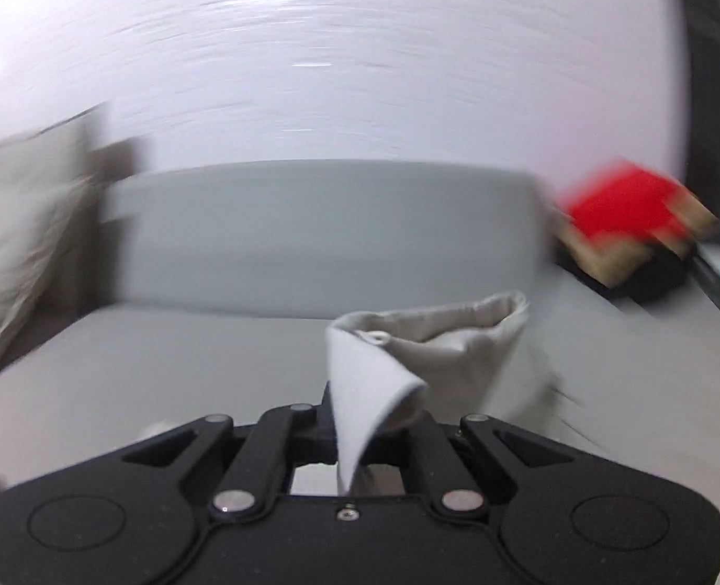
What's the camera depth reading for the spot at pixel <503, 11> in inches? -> Approximately 18.6 inches
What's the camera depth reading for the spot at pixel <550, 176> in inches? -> Approximately 22.5 inches
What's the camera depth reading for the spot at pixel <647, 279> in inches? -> Approximately 15.1 inches
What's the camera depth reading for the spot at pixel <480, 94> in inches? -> Approximately 21.5 inches
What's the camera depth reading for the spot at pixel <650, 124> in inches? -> Approximately 18.8 inches
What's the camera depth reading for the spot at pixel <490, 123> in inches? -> Approximately 22.2 inches
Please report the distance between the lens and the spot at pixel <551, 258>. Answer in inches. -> Approximately 22.2 inches
